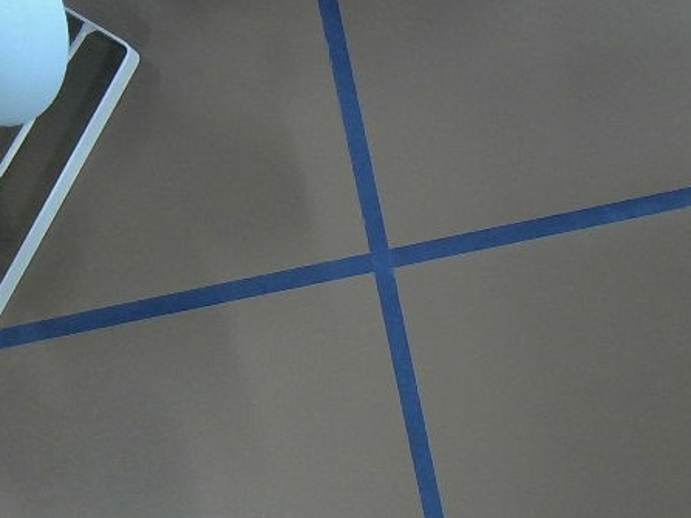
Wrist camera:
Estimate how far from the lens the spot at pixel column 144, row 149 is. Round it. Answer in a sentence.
The spot at pixel column 144, row 149 appears at a camera distance of 38 centimetres.
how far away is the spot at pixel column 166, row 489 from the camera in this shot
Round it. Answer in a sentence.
From the look of it, the spot at pixel column 166, row 489 is 37 centimetres from the camera.
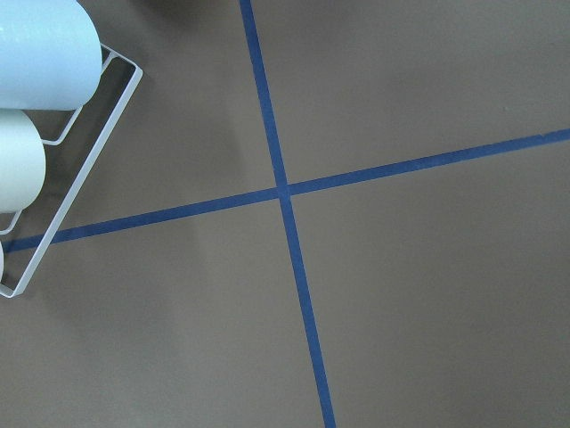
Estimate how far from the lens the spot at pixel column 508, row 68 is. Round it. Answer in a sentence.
The spot at pixel column 508, row 68 appears at a camera distance of 37 centimetres.
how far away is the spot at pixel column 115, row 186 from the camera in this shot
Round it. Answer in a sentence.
From the look of it, the spot at pixel column 115, row 186 is 36 centimetres from the camera.
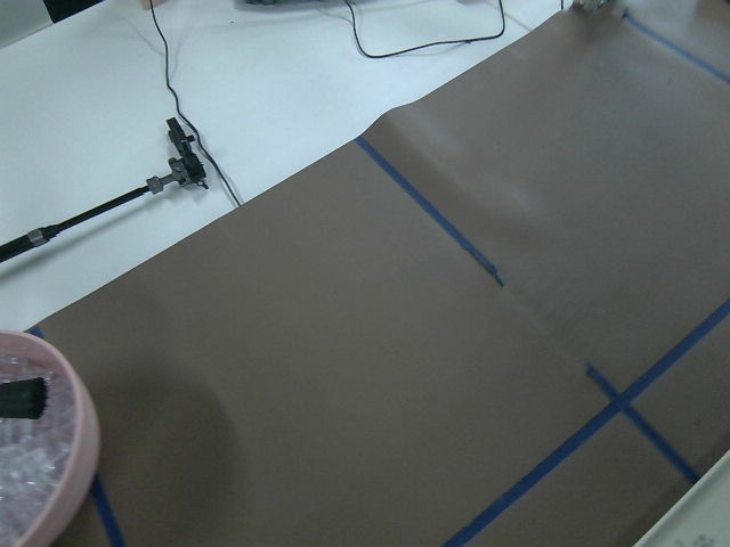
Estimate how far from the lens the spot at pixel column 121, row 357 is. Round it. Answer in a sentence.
The spot at pixel column 121, row 357 appears at a camera distance of 51 centimetres.
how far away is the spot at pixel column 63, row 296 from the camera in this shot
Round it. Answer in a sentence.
From the look of it, the spot at pixel column 63, row 296 is 58 centimetres from the camera.
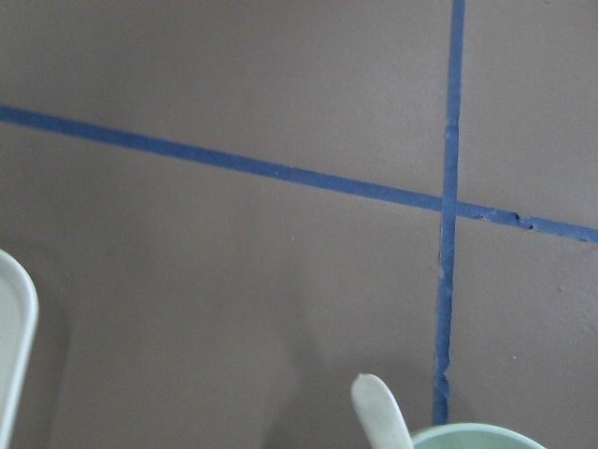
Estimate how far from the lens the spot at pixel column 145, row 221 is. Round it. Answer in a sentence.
The spot at pixel column 145, row 221 appears at a camera distance of 25 centimetres.
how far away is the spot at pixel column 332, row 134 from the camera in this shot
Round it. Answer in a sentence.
From the look of it, the spot at pixel column 332, row 134 is 29 centimetres from the camera.
